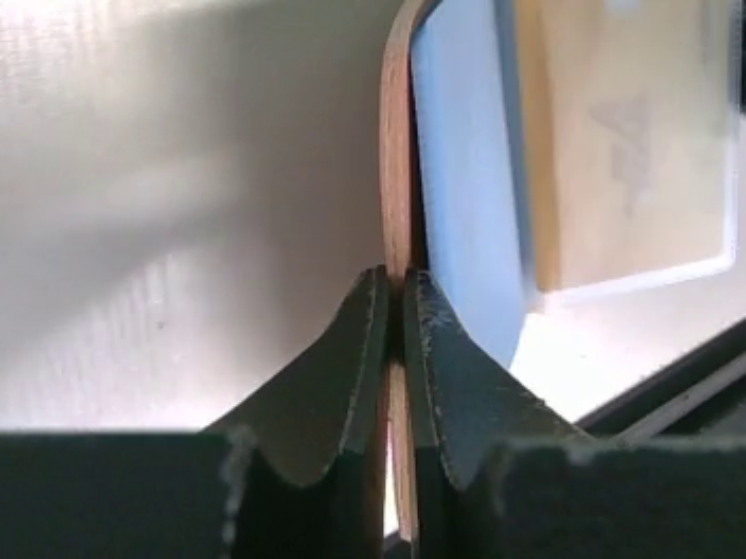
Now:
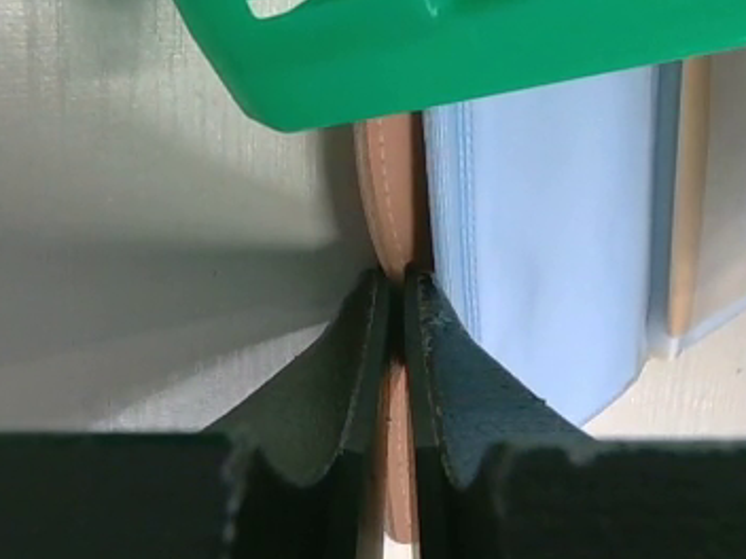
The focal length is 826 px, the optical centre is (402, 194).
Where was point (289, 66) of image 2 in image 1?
moved
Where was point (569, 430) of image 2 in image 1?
on the gripper
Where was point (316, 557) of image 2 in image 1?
on the gripper
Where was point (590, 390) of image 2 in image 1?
hidden
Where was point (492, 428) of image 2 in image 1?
on the gripper
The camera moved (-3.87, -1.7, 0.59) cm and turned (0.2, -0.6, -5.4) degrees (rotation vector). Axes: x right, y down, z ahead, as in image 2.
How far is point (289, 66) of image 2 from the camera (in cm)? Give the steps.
Same point in image 1: it moved, so can't triangulate
Depth ~ 8.9 cm
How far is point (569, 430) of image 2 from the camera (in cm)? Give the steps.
Same point in image 1: it moves with the camera, so can't triangulate
Depth ~ 7.7 cm
